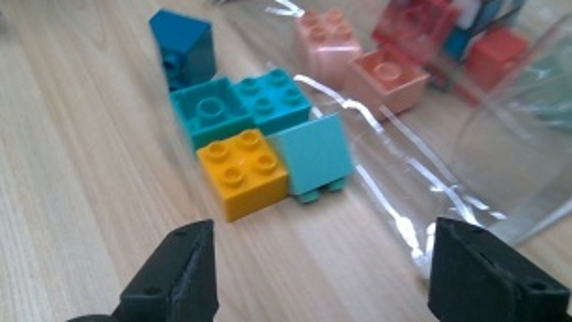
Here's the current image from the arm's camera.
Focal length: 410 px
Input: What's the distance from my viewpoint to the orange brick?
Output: About 180 mm
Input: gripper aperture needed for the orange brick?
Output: About 31 mm
